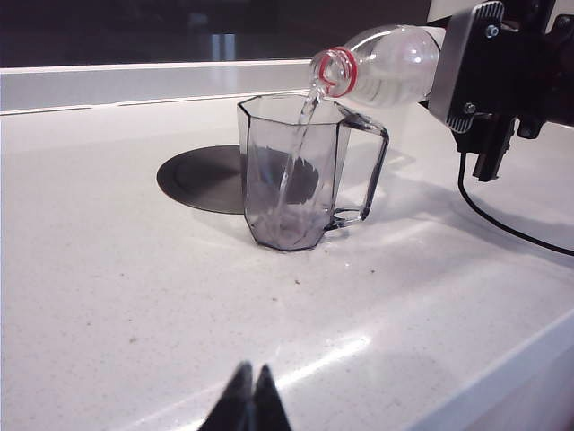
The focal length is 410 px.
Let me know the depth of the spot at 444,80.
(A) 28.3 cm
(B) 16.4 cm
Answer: A
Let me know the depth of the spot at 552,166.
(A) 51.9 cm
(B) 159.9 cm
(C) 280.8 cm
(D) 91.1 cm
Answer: A
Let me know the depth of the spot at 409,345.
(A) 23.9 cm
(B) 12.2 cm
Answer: A
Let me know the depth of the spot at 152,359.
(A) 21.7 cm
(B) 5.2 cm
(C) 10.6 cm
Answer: A
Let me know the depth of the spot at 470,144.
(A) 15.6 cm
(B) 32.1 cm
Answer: B
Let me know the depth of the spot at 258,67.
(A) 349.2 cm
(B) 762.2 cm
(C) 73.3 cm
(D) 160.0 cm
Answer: C
